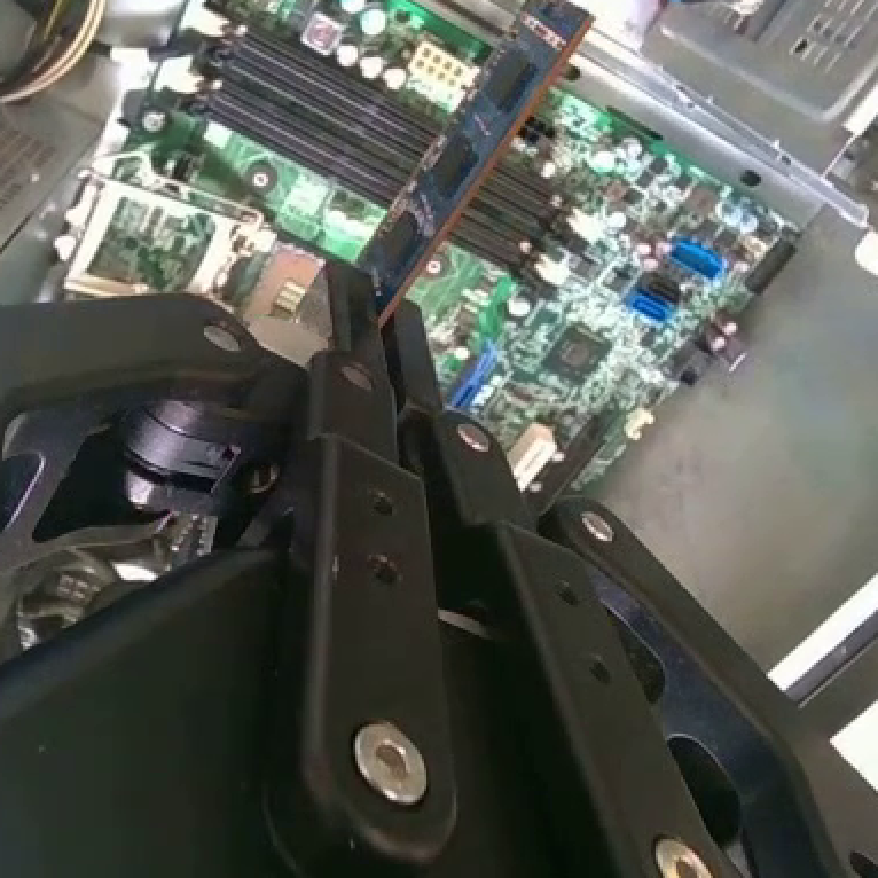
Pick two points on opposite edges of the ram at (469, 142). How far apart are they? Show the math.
Physical size ≈ 5.3 cm
Edge pixels: (374, 279), (567, 5)
Apparent size = √((567 - 374)² + (279 - 5)²) = 335 px
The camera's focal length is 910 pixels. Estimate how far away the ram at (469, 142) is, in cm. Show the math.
Distance from the camera = focal length · physical size / apparent size = 910 · 5.3 / 335 = 14.4 cm
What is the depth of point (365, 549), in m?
0.084
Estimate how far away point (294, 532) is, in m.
0.090
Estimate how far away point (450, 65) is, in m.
0.307
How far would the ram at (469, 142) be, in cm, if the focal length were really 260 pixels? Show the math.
Distance from the camera = focal length · physical size / apparent size = 260 · 5.3 / 335 = 4.1 cm
